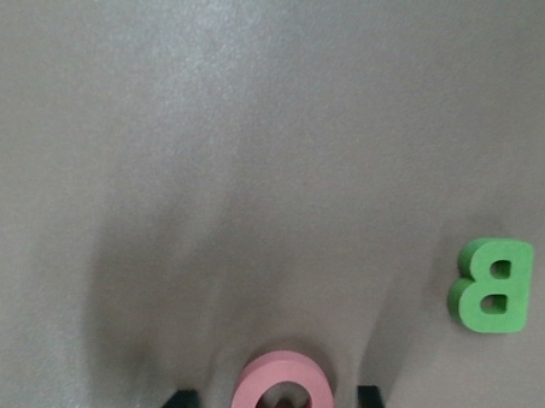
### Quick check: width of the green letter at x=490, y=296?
2.4 cm

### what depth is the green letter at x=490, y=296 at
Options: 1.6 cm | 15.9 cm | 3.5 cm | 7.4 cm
15.9 cm

